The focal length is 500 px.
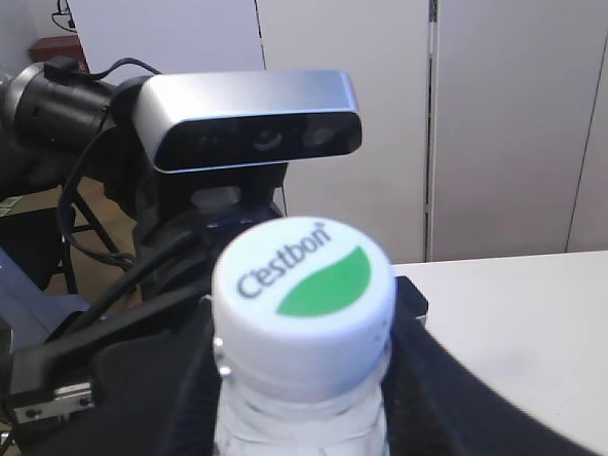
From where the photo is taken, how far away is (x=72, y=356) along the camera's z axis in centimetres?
18.7

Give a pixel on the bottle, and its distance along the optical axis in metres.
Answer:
(302, 287), 0.094 metres

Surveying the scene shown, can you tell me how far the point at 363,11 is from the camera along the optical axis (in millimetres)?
1067

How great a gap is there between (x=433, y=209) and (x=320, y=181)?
12.20 inches

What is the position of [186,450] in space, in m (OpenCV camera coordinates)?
(-0.018, 0.033, 0.078)

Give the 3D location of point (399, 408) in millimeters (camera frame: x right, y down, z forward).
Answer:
(18, 33, 95)

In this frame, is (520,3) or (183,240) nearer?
(183,240)

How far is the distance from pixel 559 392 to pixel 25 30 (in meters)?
2.43

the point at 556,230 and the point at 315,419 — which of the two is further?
the point at 556,230

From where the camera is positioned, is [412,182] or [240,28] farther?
[412,182]

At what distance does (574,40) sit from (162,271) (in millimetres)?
1202

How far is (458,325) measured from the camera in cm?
66.9

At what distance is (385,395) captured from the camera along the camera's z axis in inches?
4.10

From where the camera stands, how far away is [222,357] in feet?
0.32

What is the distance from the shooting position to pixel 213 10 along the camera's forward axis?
3.612 ft

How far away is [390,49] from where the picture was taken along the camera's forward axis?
43.45 inches

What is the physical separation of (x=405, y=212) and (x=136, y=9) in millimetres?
813

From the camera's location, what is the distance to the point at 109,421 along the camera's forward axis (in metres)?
0.07
